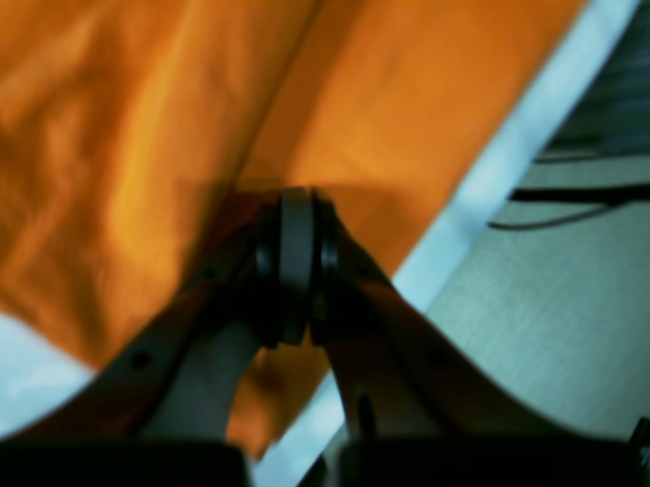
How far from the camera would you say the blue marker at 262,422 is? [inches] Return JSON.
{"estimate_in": null}

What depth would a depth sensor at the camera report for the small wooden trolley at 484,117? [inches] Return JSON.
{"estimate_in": null}

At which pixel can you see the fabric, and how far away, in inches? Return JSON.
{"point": [85, 169], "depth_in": 4.6}

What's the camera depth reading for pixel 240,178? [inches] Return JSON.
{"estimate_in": 5.1}

